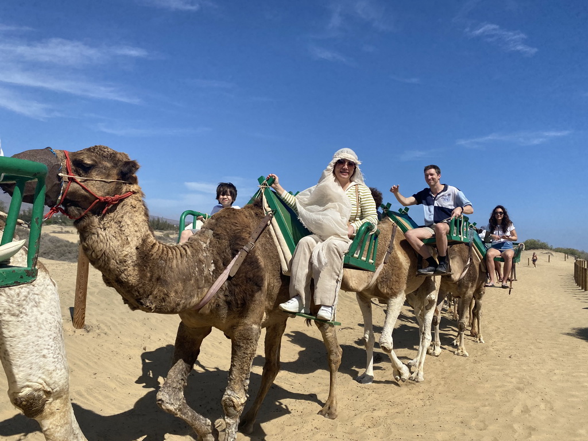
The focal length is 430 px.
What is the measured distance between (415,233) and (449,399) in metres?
2.38

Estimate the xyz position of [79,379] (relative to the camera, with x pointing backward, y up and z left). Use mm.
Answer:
(-5566, -2068, 2783)

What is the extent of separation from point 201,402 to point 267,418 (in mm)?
992

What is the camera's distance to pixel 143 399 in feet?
18.2

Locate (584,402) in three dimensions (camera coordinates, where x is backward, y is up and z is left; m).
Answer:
(-5.90, -2.51, -4.00)

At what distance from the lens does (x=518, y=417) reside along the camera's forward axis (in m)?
5.37

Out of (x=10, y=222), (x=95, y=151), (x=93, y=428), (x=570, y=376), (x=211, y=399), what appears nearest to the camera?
(x=10, y=222)

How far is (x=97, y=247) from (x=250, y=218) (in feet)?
5.21

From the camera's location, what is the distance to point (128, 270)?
9.75 feet

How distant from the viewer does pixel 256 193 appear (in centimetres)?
445

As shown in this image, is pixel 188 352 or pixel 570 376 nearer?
pixel 188 352

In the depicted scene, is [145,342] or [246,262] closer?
[246,262]

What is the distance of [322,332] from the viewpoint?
5055 millimetres

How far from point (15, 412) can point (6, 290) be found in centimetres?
305

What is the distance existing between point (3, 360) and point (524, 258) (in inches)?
2131

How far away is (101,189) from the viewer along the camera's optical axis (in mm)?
2998

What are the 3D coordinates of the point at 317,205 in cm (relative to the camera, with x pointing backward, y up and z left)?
(-446, 15, -25)

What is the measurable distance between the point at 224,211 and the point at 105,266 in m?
1.45

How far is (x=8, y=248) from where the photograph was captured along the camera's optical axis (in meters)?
2.16

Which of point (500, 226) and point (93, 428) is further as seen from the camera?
point (500, 226)

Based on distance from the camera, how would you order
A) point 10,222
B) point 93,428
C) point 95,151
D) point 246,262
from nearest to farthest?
point 10,222 → point 95,151 → point 246,262 → point 93,428

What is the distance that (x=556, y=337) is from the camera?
1046cm

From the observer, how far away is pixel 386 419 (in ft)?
17.4
